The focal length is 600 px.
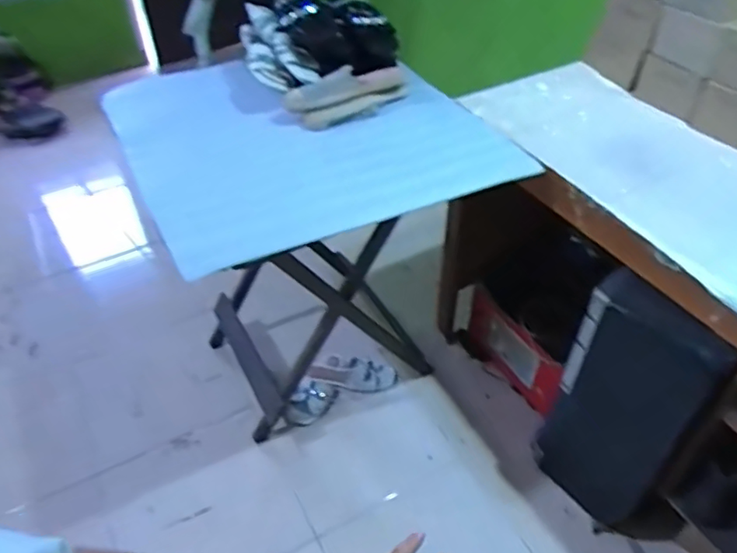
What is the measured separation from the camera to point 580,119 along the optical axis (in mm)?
1222

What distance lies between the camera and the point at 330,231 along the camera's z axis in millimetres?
987

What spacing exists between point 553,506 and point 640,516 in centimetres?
19.1

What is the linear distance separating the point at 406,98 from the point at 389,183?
0.319 meters

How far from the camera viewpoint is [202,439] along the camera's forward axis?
1.563 meters

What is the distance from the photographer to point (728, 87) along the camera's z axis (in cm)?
119.7

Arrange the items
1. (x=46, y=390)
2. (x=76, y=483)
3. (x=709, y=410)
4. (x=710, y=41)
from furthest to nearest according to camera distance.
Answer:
(x=46, y=390), (x=76, y=483), (x=710, y=41), (x=709, y=410)

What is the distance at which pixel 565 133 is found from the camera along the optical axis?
4.016ft

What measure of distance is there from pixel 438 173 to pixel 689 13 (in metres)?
0.618

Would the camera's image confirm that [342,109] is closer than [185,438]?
Yes

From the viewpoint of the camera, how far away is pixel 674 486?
3.884 ft

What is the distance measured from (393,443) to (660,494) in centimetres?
64.3

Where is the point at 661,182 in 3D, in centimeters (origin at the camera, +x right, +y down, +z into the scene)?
(52.6, -17.0, 107.3)

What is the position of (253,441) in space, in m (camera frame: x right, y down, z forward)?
(-0.302, 0.432, 1.559)

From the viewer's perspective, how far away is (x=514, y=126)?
1264 mm

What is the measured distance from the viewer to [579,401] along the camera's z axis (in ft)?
4.081

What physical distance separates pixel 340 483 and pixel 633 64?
1209mm

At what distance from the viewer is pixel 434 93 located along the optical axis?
4.287 ft

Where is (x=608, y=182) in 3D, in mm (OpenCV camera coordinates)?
(443, -175, 1102)

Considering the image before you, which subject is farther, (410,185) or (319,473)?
(319,473)

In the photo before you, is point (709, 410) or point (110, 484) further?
point (110, 484)

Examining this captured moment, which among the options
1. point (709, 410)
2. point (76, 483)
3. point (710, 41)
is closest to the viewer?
point (709, 410)

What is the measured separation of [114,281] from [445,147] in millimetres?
1209
